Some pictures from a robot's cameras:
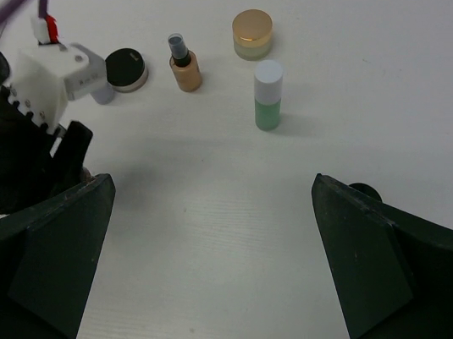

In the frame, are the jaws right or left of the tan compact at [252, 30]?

left

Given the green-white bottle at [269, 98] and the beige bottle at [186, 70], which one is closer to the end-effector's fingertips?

green-white bottle

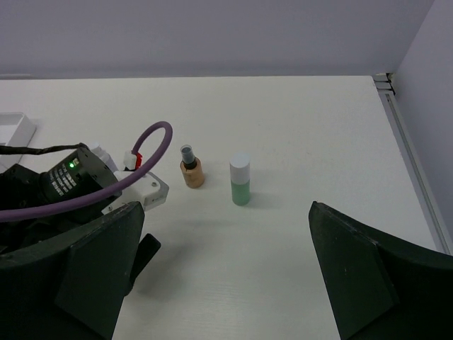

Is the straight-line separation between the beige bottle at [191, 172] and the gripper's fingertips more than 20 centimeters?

Yes

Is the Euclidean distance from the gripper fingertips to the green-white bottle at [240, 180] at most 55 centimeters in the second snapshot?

Yes

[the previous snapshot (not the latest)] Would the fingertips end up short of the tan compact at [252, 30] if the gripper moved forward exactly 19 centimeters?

Yes

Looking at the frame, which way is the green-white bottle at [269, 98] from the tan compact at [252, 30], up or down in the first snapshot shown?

down

